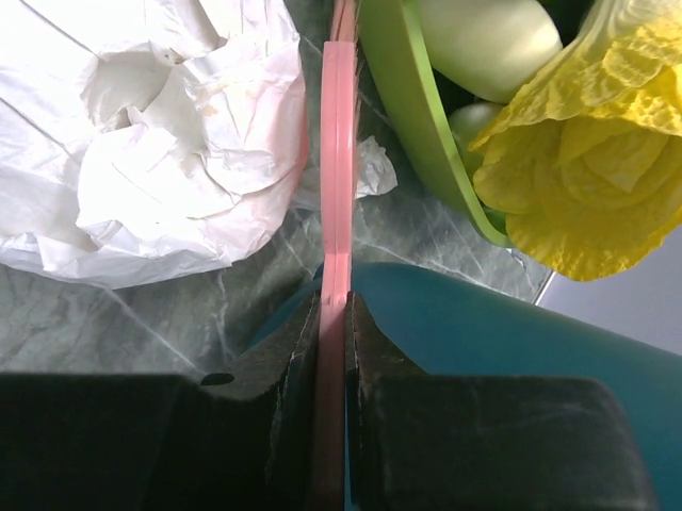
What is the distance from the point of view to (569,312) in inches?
18.75

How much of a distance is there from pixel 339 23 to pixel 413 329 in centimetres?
12.9

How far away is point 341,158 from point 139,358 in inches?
7.72

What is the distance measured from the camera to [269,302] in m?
0.287

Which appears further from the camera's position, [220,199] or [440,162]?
[440,162]

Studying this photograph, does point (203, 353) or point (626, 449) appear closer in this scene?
point (626, 449)

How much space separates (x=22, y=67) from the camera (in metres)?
0.104

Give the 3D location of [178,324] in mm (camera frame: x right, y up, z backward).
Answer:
(-105, -44, -257)

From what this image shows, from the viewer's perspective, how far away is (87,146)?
0.370 feet

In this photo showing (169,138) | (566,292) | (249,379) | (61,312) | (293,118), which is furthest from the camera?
(566,292)

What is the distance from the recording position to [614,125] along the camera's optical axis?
0.188 meters

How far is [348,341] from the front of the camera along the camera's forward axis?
98mm

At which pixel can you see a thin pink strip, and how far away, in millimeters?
(339, 160), 127 millimeters

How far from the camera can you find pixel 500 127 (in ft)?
0.622

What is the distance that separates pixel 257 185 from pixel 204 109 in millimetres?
27

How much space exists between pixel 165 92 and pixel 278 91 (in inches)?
1.38

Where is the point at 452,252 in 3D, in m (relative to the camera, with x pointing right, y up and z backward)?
(0.093, 0.000, -0.377)

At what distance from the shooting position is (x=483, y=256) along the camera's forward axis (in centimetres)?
40.4
